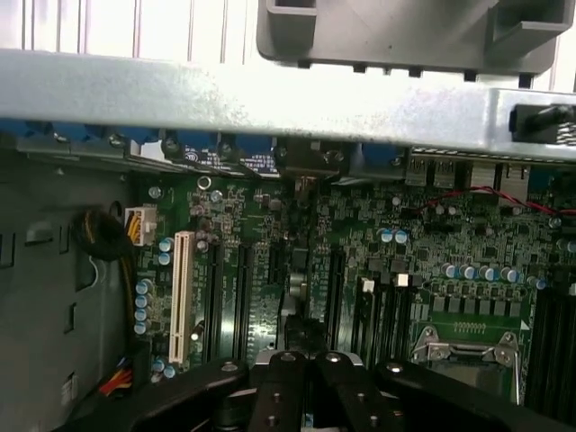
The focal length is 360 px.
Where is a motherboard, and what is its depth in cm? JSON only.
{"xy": [428, 274], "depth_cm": 24.1}
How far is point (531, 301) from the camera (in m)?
0.241
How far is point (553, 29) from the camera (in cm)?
20.8
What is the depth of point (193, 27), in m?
0.251
